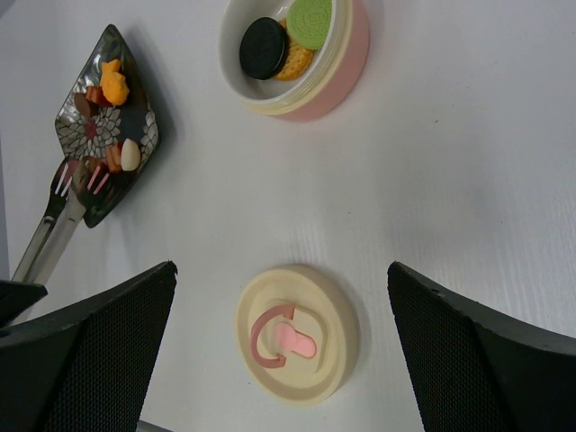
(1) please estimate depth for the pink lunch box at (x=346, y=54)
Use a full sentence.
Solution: The distance between the lens and the pink lunch box at (x=346, y=54) is 24.0 centimeters.
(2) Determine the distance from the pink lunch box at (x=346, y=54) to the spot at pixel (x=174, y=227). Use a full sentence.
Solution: The vector from the pink lunch box at (x=346, y=54) to the spot at pixel (x=174, y=227) has a length of 26.5 centimeters.
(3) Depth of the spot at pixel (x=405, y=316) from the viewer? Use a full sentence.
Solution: Measured from the camera, the spot at pixel (x=405, y=316) is 12.7 centimeters away.
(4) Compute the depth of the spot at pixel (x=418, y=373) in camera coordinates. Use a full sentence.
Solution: The camera sees the spot at pixel (x=418, y=373) at a depth of 11.5 centimeters.
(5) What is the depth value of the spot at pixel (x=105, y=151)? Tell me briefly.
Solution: The spot at pixel (x=105, y=151) sits 46.4 centimeters from the camera.
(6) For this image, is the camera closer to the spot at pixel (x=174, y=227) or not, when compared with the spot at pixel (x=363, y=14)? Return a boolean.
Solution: False
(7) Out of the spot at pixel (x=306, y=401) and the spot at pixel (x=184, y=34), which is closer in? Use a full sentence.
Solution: Comparing the spot at pixel (x=306, y=401) and the spot at pixel (x=184, y=34), the smaller distance from the camera belongs to the spot at pixel (x=306, y=401).
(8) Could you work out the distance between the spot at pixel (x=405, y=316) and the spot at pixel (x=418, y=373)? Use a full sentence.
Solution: The spot at pixel (x=418, y=373) lies at a distance from the spot at pixel (x=405, y=316) of about 2.0 centimeters.
